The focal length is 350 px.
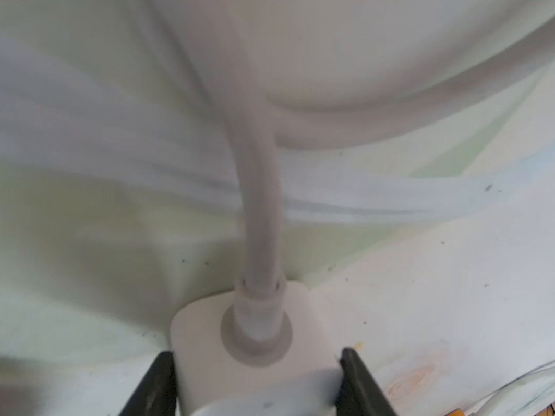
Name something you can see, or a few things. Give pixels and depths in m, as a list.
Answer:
- strip [256,380]: 0.085 m

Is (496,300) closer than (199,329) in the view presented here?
No

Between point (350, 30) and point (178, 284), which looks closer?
point (350, 30)

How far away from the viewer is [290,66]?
0.205ft

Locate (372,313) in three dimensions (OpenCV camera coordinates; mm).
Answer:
(36, 38, 143)

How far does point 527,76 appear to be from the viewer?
88 mm

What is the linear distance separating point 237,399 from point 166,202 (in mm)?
45

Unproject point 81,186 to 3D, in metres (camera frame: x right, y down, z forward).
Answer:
(-0.036, -0.004, 0.061)

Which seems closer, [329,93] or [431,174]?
[329,93]

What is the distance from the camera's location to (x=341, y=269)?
0.373ft

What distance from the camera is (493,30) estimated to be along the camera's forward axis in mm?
77

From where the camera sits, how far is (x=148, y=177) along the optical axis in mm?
66

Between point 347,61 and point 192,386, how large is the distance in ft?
0.244

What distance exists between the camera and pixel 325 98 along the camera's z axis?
0.070m

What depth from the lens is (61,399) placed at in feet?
0.316

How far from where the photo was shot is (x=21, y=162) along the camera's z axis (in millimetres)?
54

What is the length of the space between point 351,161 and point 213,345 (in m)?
0.053

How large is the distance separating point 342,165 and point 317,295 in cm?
4.9
